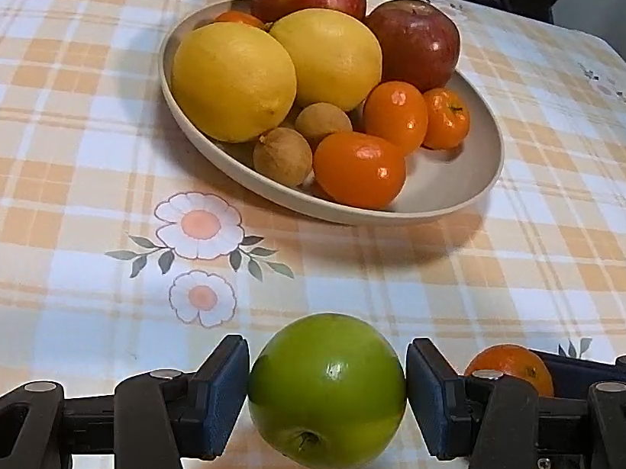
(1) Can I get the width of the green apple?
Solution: 41 mm
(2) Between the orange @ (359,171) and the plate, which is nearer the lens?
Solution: the orange
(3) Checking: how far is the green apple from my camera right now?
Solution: 134 mm
